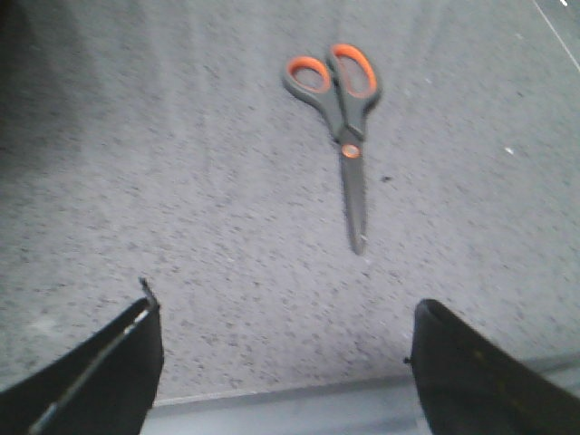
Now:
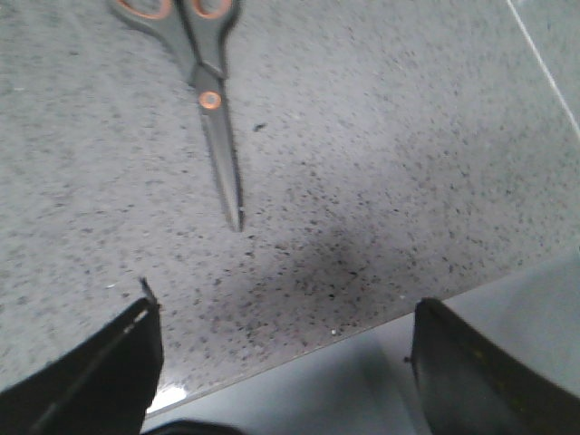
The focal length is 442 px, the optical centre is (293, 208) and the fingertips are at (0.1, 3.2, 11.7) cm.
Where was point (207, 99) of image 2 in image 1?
[348, 150]
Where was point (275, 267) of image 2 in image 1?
[388, 291]
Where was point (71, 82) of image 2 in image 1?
[246, 125]
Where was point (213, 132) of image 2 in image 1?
[349, 175]
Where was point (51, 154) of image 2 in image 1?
[222, 170]
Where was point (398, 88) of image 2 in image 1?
[512, 170]
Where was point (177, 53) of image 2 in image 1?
[329, 116]
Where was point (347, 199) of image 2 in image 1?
[460, 249]
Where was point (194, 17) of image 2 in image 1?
[346, 95]
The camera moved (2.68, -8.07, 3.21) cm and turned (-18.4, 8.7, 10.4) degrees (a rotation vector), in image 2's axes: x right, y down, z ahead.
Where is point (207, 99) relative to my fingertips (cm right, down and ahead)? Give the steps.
Match in image 1: (348, 150)
Lens distortion: small
With the camera's turn undone = (348, 150) rotated by (18.4, -8.7, -10.4) degrees = (256, -9)
Shift in y = -9 − 99 = -108 px
Pixels from centre = -9 − 208 = -217 px
Depth = (focal length × move down − pixels from centre × move ahead) ÷ shift = (442 × (-8.07) − (-217) × 3.21) ÷ (-108) = (-3566.94 − (-696.57)) ÷ (-108) = -2870.37 ÷ (-108) = 26.6 cm
Right of the camera = (x − centre x) × depth ÷ focal length = (207 − 293) × 26.6 ÷ 442 = -5.2 cm
Down from the camera = (y − centre y) × depth ÷ focal length = (99 − 208) × 26.6 ÷ 442 = -6.6 cm
From the fingertips = (right, down, depth) − fingertips = (-5.2, -6.6, 26.6) − (0.1, 3.2, 11.7) = (-5.3, -9.8, 14.9) cm
If I closed now, would that point be between the fingertips? no
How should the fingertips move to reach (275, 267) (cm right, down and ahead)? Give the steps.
Match in image 1: (388, 291)
Lens distortion: small
With the camera's turn undone = (388, 291) rotated by (18.4, -8.7, -10.4) degrees = (319, 136)
Shift in y = 136 − 267 = -131 px
Pixels from centre = 136 − 208 = -72 px
Depth = (focal length × move down − pixels from centre × move ahead) ÷ shift = (442 × (-8.07) − (-72) × 3.21) ÷ (-131) = (-3566.94 − (-231.12)) ÷ (-131) = -3335.82 ÷ (-131) = 25.5 cm
Right of the camera = (x − centre x) × depth ÷ focal length = (275 − 293) × 25.5 ÷ 442 = -1.0 cm
Down from the camera = (y − centre y) × depth ÷ focal length = (267 − 208) × 25.5 ÷ 442 = 3.4 cm
From the fingertips = (right, down, depth) − fingertips = (-1.0, 3.4, 25.5) − (0.1, 3.2, 11.7) = (-1.1, 0.2, 13.8) cm
If I closed now, would that point be between the fingertips? no
